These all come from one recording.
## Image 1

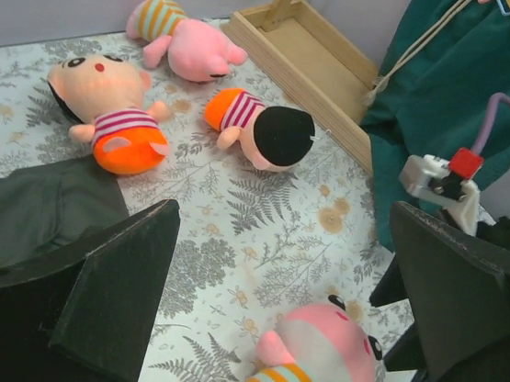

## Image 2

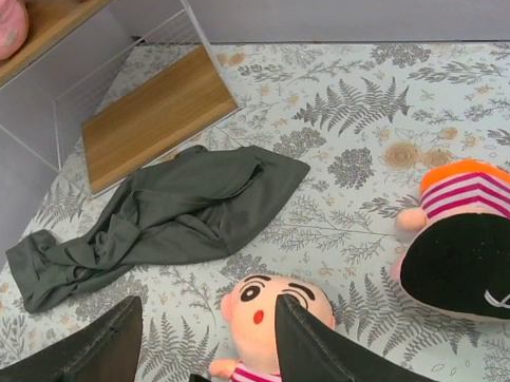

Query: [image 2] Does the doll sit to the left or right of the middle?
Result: right
